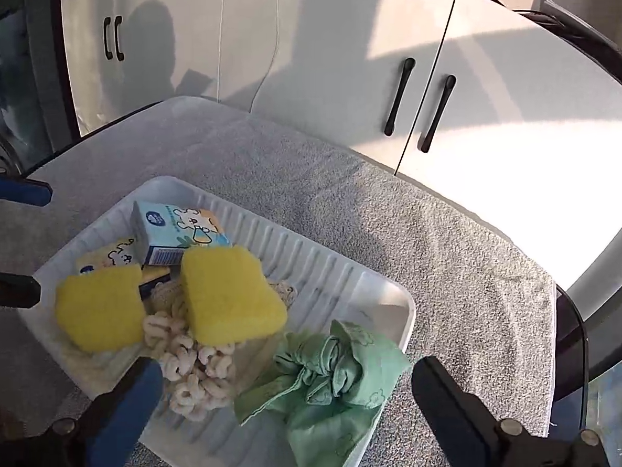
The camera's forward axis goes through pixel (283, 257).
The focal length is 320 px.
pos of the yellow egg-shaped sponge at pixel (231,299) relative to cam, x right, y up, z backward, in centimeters (-3.3, -1.8, -18.9)
